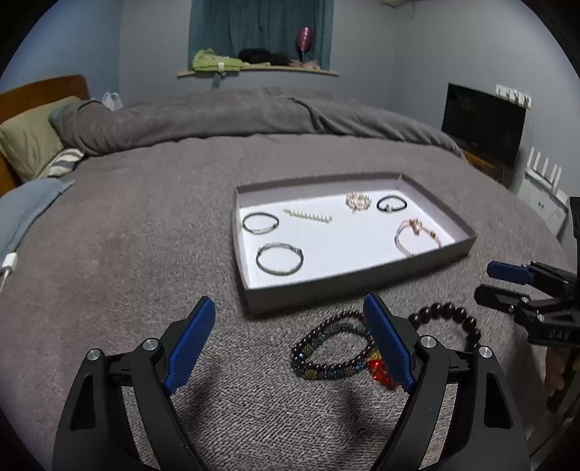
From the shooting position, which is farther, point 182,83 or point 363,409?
point 182,83

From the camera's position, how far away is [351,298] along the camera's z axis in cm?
19.6

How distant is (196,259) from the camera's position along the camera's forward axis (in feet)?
0.760

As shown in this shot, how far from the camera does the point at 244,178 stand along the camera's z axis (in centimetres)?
39.6

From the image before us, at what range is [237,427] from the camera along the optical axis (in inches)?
4.05

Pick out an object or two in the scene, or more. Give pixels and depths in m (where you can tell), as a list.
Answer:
- small-bead bracelet [326,347]
- grey tray [362,280]: 0.187 m
- TV [482,123]
- gold hair clip [308,216]: 0.302 m
- pearl brooch [358,200]: 0.337 m
- pink bracelet [416,229]

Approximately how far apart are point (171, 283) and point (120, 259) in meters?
0.095

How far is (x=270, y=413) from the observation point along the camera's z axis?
11.4cm

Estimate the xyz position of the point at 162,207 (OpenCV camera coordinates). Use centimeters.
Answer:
(-20.5, -5.1, 31.3)

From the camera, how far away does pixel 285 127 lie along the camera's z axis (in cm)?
67.4

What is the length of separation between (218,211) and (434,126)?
6.501ft

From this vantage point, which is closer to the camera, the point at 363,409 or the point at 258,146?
the point at 363,409

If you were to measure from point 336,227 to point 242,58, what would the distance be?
7.623 feet

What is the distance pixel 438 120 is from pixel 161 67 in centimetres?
253.7

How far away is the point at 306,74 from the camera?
5.920 feet

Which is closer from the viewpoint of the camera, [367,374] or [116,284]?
[367,374]

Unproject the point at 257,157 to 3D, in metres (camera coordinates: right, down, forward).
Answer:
(-0.076, -0.192, 0.495)

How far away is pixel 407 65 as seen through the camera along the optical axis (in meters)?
1.525
